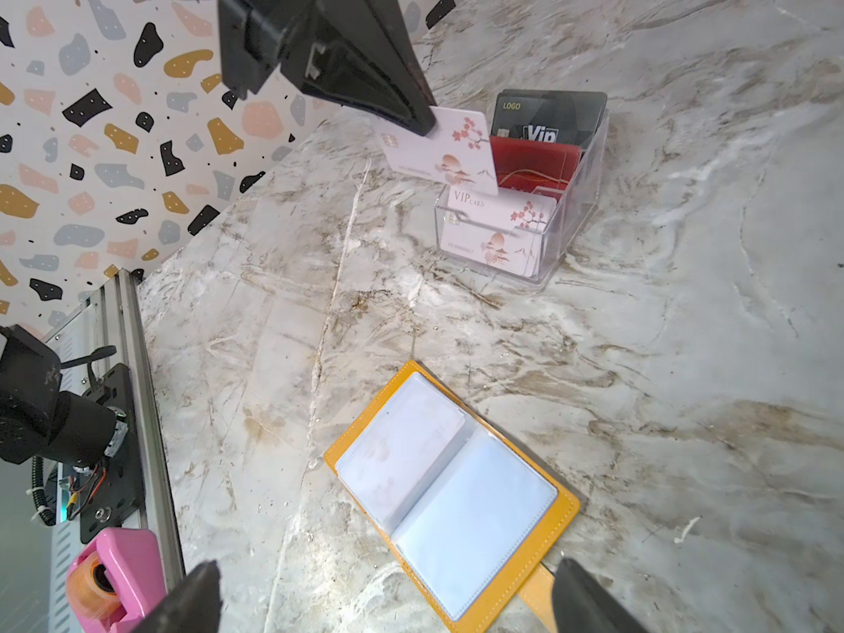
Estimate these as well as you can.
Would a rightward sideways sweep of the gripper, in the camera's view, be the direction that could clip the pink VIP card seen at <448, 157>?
yes

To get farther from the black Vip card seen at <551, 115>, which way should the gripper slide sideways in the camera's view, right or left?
left

